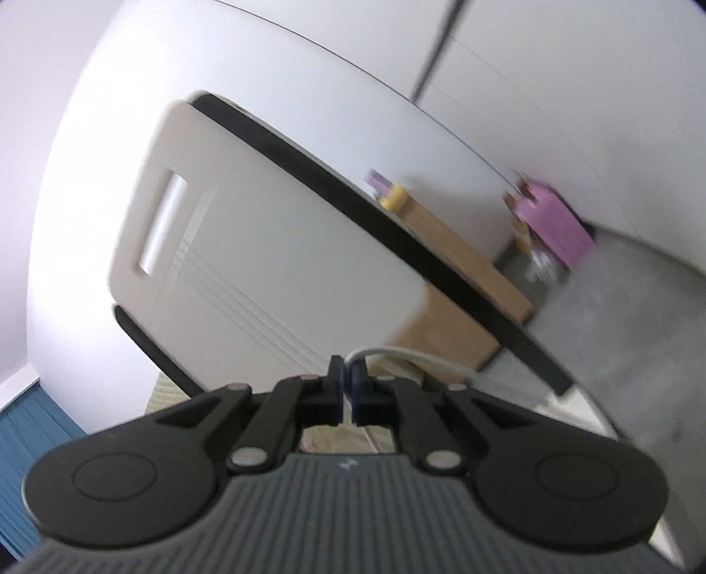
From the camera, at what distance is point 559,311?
0.882m

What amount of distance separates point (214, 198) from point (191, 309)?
0.443 feet

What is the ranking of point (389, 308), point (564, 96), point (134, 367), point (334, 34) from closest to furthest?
point (389, 308) → point (564, 96) → point (334, 34) → point (134, 367)

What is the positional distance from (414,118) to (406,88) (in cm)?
16.9

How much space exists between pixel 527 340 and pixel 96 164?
2.067 metres

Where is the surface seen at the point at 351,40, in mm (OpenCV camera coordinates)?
(16, -809, 878)

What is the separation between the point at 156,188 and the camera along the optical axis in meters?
0.323

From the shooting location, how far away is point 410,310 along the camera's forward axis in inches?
11.55

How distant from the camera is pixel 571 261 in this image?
2.941 feet

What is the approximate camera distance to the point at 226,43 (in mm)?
1141

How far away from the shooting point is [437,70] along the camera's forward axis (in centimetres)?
71.2

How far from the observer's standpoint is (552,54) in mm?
318

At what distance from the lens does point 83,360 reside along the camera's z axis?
1.872 meters

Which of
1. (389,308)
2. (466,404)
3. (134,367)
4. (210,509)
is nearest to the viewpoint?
(210,509)

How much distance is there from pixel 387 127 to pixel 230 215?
1128mm

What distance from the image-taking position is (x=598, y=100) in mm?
324

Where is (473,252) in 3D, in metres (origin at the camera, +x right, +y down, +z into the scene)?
(0.374, -0.093, 0.916)

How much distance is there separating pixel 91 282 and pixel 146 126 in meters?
1.041

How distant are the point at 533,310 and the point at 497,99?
70.5 centimetres

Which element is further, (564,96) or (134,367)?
(134,367)

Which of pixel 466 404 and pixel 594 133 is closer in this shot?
pixel 466 404

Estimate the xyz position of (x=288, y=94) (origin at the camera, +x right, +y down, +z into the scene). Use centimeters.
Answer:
(-24.4, -80.7, 122.4)

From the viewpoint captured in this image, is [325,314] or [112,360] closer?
[325,314]
